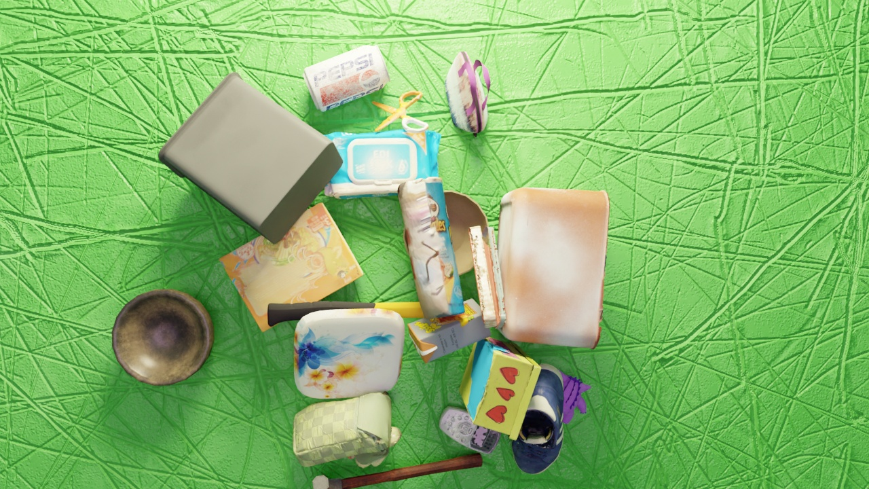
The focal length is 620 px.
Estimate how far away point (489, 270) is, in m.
0.992
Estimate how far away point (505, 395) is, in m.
0.991
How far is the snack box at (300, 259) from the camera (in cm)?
107.4
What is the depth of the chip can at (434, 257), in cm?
102.3
